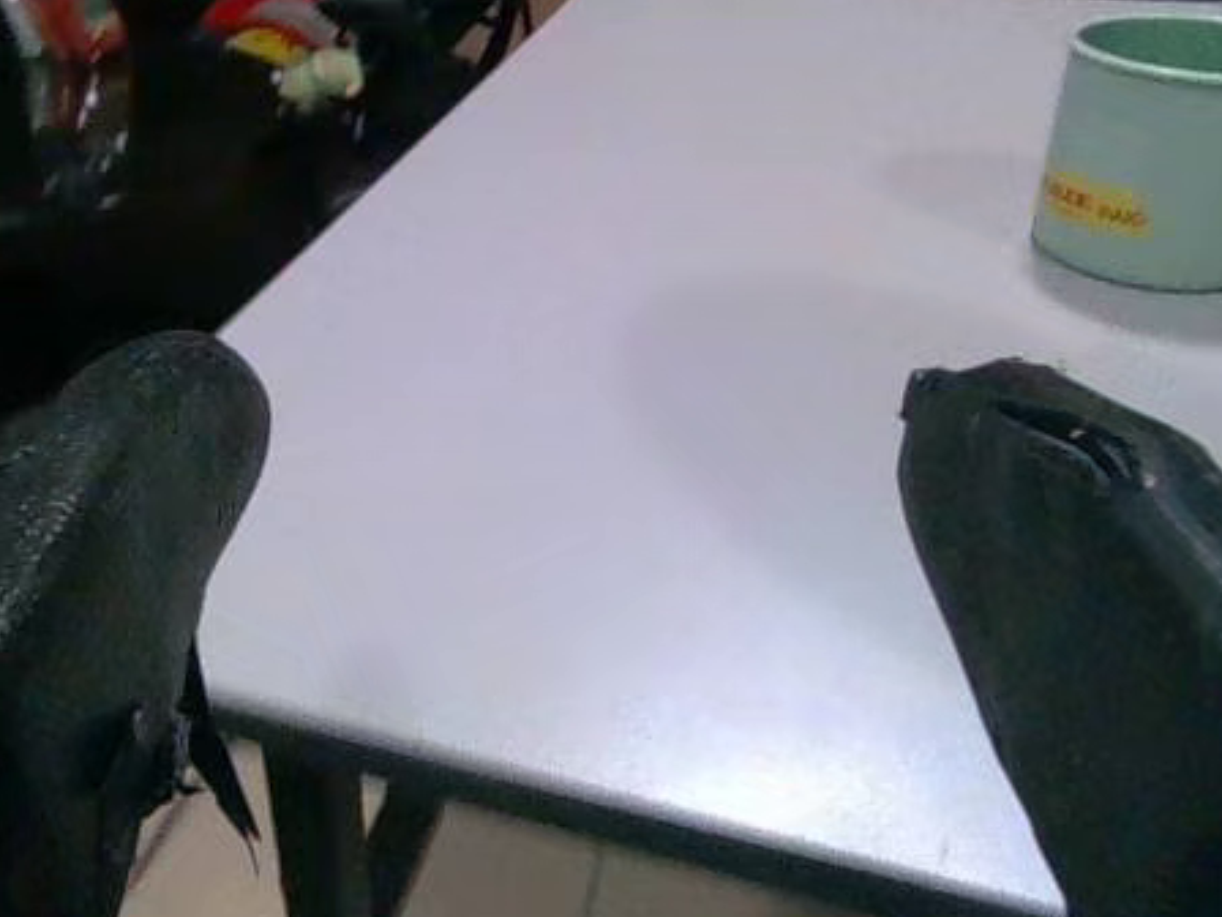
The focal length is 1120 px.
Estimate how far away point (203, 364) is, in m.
0.091
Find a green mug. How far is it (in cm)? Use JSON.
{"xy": [1174, 154], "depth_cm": 37.0}
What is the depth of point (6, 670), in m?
0.060
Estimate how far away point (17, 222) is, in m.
1.051
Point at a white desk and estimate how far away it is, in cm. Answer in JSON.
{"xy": [751, 440], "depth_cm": 33.3}
